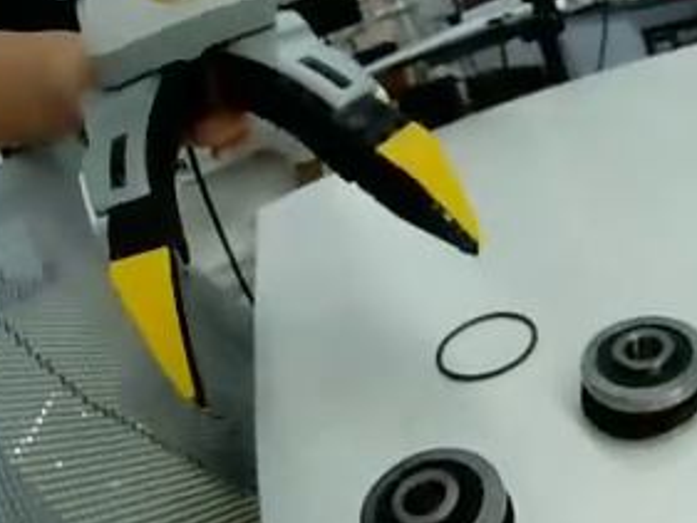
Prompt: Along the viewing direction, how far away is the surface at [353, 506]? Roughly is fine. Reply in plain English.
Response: That's 16cm.

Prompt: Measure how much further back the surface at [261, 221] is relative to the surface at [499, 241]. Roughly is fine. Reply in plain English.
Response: Approximately 26cm.

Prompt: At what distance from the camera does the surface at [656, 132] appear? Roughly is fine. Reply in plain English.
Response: Estimated at 35cm.

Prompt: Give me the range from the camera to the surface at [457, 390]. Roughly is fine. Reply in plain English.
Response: It's roughly 19cm from the lens.

